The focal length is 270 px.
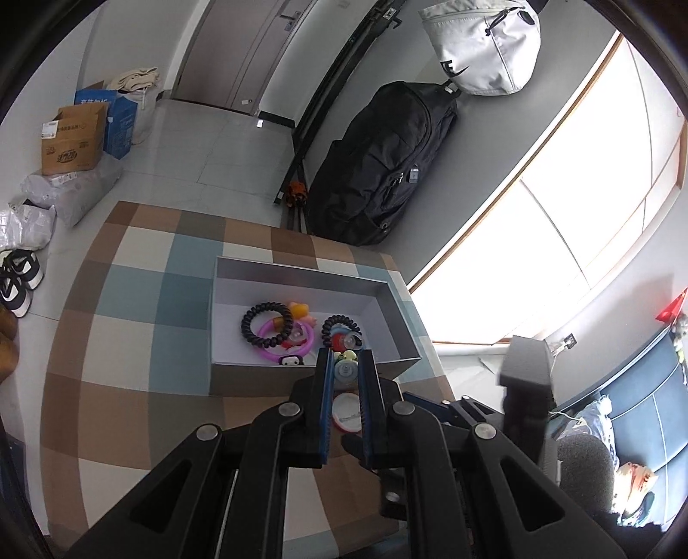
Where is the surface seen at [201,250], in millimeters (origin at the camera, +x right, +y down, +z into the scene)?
(-163, -50, 269)

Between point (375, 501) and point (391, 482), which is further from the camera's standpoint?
point (375, 501)

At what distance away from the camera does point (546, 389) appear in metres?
0.10

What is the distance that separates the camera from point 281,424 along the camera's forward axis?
0.07 metres

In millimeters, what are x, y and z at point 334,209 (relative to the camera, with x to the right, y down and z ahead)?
(-21, -190, 577)

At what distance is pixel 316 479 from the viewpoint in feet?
0.58

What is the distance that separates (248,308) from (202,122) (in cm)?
192.8

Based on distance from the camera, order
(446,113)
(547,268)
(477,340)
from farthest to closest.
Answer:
1. (477,340)
2. (547,268)
3. (446,113)

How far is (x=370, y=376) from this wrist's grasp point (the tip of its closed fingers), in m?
0.04

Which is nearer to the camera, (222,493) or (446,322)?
(222,493)

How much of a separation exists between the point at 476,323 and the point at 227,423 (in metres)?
0.88

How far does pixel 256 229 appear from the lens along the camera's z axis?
13.38 inches

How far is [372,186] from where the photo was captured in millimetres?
512

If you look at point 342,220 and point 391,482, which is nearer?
point 391,482

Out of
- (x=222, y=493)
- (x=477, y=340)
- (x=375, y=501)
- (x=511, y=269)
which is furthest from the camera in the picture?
(x=477, y=340)

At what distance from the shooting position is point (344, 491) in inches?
6.97

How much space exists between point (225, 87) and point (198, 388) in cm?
249.6

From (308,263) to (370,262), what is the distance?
0.11m

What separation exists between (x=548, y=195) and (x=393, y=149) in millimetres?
354

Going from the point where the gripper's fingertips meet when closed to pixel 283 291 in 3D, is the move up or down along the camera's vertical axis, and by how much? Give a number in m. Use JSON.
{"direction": "up", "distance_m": 0.037}

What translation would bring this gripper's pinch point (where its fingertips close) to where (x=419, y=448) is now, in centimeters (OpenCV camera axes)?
(2.0, 0.5, -7.2)

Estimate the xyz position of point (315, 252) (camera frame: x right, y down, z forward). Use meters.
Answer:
(-0.039, -0.058, 0.367)

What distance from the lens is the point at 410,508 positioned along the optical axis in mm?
44

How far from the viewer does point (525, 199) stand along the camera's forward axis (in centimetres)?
41.5

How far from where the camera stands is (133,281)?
7.83 inches

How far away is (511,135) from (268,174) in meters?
1.26

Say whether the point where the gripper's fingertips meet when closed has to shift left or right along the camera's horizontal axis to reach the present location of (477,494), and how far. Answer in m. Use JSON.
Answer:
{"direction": "right", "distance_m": 0.036}
